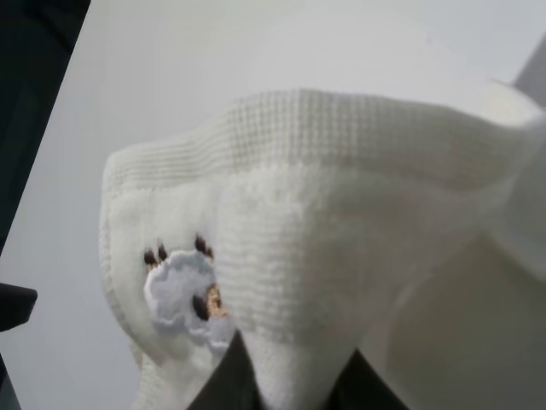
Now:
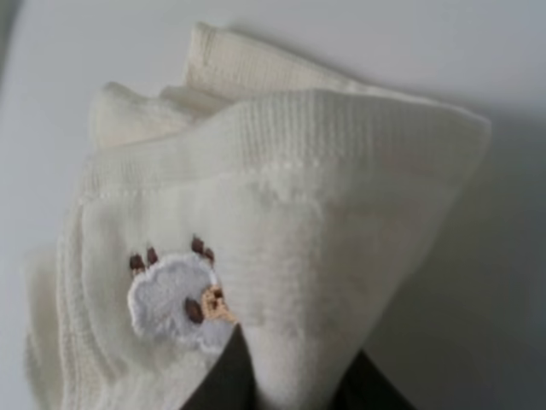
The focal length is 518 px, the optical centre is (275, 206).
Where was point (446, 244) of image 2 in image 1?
out of view
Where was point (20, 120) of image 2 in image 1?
out of view
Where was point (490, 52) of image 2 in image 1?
out of view
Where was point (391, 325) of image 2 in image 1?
out of view
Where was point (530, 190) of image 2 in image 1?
out of view
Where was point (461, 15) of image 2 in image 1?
out of view
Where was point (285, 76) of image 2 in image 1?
out of view
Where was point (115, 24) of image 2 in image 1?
out of view
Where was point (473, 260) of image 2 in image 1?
out of view
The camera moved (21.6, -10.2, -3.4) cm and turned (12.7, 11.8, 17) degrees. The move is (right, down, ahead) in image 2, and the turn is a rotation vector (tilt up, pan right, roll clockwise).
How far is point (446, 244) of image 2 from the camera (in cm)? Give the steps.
Match in image 1: out of view, so can't triangulate
Estimated depth ≈ 13.8 cm
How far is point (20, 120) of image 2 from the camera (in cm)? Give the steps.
Match in image 1: out of view, so can't triangulate
Estimated depth ≈ 24.4 cm
